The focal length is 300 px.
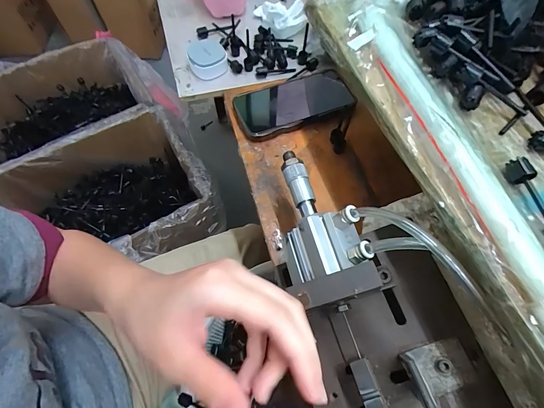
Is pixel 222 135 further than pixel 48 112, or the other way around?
pixel 222 135

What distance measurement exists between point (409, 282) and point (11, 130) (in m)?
1.163

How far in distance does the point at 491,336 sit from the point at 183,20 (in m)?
0.592

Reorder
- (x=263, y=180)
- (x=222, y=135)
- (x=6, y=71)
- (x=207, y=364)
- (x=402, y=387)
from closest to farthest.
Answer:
1. (x=207, y=364)
2. (x=402, y=387)
3. (x=263, y=180)
4. (x=6, y=71)
5. (x=222, y=135)

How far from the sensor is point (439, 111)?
23.2cm

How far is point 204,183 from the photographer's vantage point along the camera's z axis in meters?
0.666

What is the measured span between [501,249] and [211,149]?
1.238m

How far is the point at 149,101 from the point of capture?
78.8 centimetres

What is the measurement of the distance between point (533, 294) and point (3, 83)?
122.7 centimetres

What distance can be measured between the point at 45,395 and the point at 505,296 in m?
0.343

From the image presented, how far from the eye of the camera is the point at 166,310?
0.167 m

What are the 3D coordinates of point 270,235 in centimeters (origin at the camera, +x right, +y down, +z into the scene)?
(-0.2, 3.7, 34.4)

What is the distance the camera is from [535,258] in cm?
17.9

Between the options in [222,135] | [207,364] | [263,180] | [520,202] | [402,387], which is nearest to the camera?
[207,364]

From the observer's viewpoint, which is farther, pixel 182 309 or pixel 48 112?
pixel 48 112

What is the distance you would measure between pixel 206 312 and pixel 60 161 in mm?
753

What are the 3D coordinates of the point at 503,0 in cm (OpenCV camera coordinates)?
(19.8, -17.4, 25.3)

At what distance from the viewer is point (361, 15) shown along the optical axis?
28.8 centimetres

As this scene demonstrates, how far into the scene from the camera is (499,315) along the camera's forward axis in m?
0.195

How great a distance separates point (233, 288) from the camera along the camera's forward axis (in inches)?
6.35

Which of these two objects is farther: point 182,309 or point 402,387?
point 402,387

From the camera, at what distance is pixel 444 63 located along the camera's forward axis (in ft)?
0.817

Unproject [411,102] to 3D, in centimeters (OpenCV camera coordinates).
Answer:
(11.5, -8.4, 24.4)
